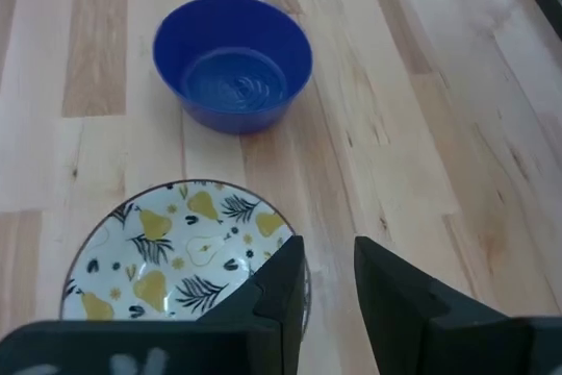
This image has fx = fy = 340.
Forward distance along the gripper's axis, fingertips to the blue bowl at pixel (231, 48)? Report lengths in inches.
9.3in
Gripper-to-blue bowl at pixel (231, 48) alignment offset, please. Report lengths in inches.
left by 2.8in, up by 2.7in
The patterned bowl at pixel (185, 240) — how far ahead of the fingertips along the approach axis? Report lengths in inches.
3.8in
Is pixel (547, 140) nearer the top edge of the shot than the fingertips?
yes
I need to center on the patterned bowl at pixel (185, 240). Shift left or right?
left
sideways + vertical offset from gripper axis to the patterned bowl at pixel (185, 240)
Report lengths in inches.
left by 3.2in, down by 2.0in
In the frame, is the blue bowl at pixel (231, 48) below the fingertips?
no
